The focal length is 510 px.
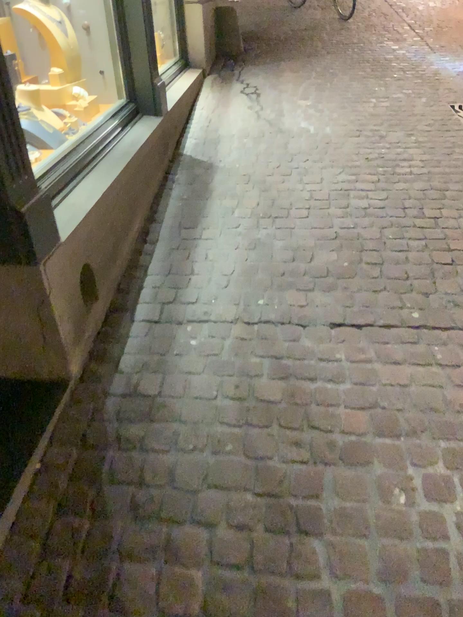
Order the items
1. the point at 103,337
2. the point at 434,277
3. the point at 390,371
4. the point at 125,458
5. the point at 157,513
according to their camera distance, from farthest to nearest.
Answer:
the point at 434,277
the point at 103,337
the point at 390,371
the point at 125,458
the point at 157,513

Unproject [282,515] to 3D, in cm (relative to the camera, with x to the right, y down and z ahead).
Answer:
(14, 56, 135)

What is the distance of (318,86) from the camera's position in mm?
4516

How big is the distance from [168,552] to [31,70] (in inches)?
113

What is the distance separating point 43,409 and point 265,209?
1.58 metres

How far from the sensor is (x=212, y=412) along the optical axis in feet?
5.42

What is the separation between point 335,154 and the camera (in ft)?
10.8

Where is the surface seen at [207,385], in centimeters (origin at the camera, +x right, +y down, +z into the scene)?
(-8, 29, 175)

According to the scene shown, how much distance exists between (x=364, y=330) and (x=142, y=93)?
206 centimetres

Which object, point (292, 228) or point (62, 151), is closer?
point (62, 151)

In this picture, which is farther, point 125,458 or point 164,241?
point 164,241

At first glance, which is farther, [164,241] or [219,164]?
[219,164]

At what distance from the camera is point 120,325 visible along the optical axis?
205 cm

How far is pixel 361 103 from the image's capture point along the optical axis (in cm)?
411

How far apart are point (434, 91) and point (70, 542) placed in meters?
4.37

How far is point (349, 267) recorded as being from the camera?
7.47 ft

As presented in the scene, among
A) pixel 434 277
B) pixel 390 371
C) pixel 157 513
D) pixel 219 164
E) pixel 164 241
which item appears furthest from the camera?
pixel 219 164

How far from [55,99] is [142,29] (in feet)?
2.20

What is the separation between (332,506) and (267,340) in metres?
0.70

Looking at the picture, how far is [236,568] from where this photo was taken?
1242 millimetres

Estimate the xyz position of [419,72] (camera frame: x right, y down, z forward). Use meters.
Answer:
(1.75, -2.13, 4.77)

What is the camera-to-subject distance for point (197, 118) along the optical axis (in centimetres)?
398

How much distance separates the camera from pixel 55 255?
164 cm
